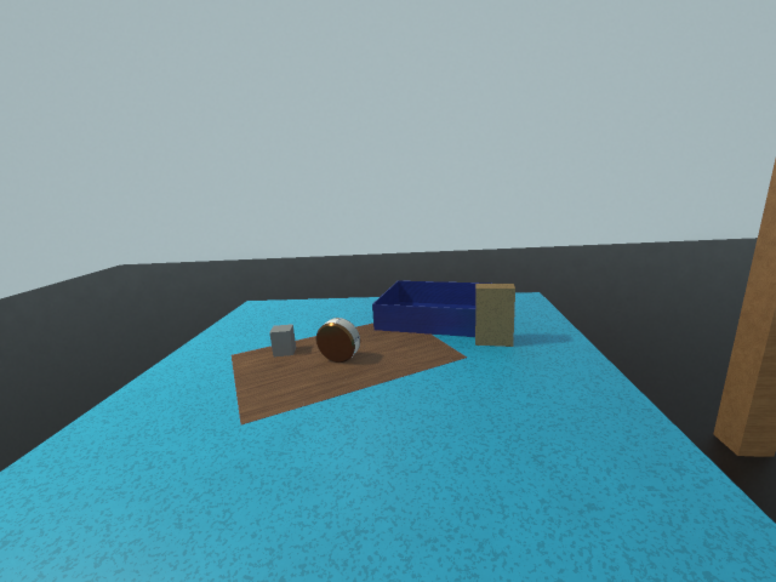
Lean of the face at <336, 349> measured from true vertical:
0°
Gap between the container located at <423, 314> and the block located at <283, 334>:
18.5 cm
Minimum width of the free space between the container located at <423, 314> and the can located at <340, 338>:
14.1 cm
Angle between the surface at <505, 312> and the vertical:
0°
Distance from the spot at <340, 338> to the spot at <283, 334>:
13.6 cm
